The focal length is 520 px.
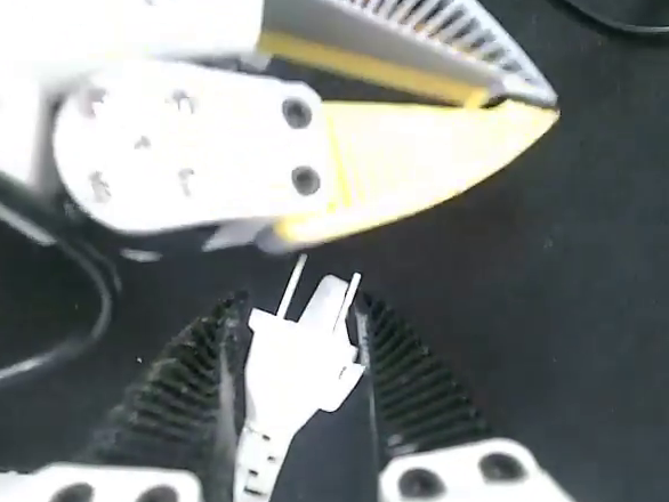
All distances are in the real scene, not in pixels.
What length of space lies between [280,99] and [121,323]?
16.3 centimetres

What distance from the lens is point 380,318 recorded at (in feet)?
0.400

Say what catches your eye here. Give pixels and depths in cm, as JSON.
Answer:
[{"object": "white two-prong plug", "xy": [299, 371], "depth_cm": 11.8}]

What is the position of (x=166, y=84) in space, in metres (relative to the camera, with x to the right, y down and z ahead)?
(-0.021, -0.021, 0.065)

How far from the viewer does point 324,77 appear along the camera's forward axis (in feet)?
0.650

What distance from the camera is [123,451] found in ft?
0.263

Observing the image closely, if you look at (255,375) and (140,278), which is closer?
(255,375)

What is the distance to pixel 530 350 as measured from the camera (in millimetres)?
246

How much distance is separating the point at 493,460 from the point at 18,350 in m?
0.192

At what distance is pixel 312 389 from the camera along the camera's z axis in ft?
0.391

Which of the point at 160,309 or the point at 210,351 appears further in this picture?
the point at 160,309

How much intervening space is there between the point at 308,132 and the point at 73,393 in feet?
0.608

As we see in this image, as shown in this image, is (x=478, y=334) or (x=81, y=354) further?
(x=478, y=334)

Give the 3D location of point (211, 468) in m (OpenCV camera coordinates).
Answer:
(-0.019, 0.033, 0.081)

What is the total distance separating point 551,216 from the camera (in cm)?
22.9

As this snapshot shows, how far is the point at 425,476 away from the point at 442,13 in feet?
0.276

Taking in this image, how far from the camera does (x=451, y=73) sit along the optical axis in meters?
0.105

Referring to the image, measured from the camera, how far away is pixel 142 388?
0.092m
